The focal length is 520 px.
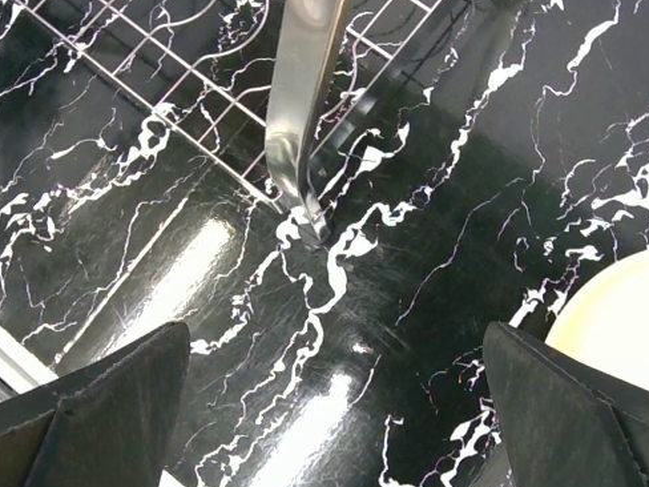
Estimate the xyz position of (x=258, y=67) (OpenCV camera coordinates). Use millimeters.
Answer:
(-48, -129, 390)

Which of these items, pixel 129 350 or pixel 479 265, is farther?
pixel 479 265

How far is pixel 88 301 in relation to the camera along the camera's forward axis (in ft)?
1.221

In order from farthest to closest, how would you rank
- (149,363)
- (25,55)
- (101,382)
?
1. (25,55)
2. (149,363)
3. (101,382)

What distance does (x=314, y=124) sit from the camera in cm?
20.3

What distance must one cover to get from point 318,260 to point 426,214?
0.263 feet

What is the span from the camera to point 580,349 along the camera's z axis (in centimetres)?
31.3

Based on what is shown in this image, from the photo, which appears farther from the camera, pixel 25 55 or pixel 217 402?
pixel 25 55

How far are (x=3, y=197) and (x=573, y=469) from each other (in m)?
0.422

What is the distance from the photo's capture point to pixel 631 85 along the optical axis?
35.8 centimetres

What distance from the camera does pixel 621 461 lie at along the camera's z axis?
7.4cm

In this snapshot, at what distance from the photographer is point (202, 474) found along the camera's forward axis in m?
0.342

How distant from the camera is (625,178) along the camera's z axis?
13.65 inches

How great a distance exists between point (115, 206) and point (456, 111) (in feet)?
0.834

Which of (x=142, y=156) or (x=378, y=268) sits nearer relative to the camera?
(x=378, y=268)

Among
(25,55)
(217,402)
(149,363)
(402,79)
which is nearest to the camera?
(149,363)

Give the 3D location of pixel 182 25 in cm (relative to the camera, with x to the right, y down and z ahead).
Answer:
(-10.7, -16.4, 40.3)

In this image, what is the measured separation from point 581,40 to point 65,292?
409 millimetres

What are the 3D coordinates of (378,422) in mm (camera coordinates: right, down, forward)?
(35, 117, 335)

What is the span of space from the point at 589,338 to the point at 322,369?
171 mm

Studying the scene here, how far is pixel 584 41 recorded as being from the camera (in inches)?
14.47

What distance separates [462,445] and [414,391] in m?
0.045

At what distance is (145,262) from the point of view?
14.67 inches
